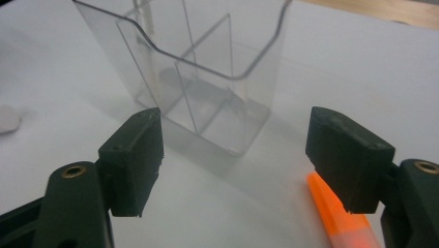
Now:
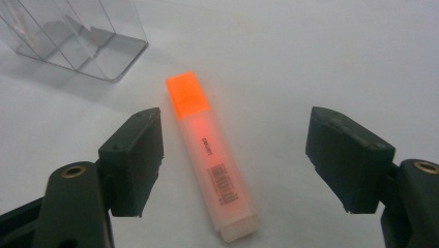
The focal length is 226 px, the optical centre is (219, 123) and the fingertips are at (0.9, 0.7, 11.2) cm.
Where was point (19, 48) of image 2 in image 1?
[139, 96]
